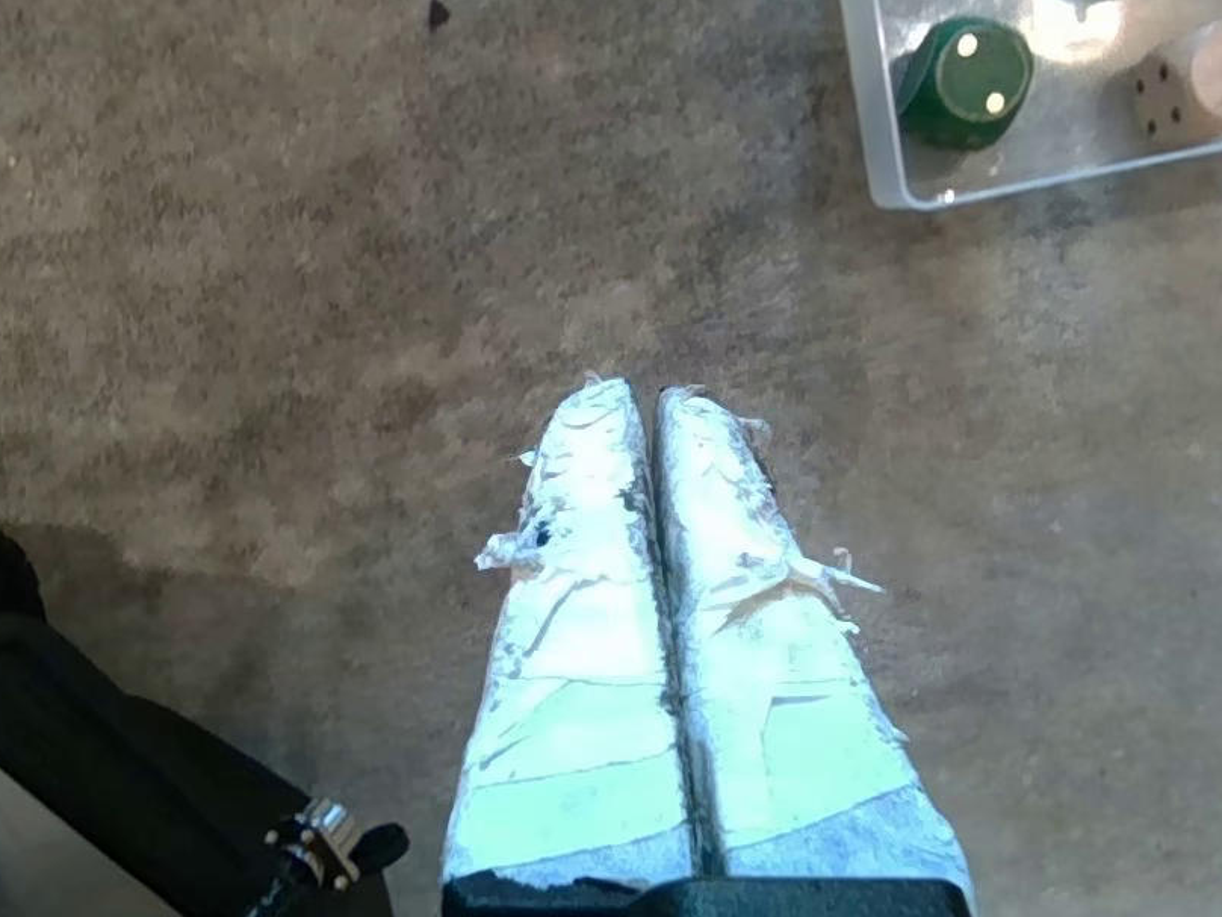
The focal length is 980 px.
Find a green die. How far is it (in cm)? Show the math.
Location: (962, 82)
Opposite edges: (908, 61), (1020, 106)
Apparent size = sqrt((1020 - 908)^2 + (106 - 61)^2) = 121 px
Physical size ≈ 5.8 cm
Distance from the camera = focal length * physical size / apparent size = 980 * 5.8 / 121 = 47.0 cm
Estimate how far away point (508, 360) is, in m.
0.538
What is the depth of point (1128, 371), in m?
0.536
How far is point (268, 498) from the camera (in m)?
0.549
